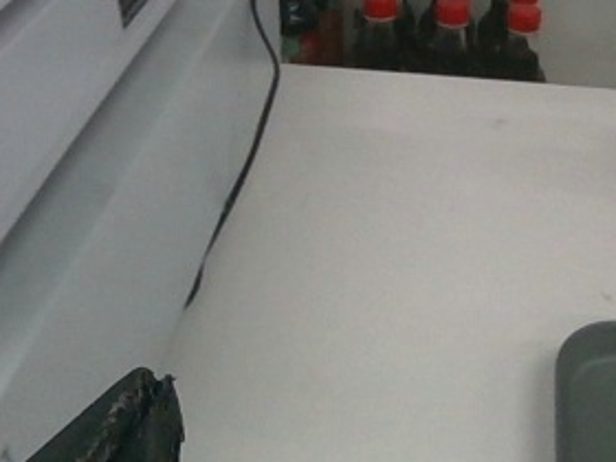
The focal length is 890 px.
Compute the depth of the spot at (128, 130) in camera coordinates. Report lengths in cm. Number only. 36.9
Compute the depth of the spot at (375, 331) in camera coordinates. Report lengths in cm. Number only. 43.5
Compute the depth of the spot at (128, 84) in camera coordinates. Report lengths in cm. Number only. 40.1
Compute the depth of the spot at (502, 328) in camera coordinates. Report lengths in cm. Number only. 43.1
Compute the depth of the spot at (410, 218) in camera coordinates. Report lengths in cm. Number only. 50.8
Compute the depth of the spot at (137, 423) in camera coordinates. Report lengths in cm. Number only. 9.3
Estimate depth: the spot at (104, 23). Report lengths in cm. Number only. 34.9
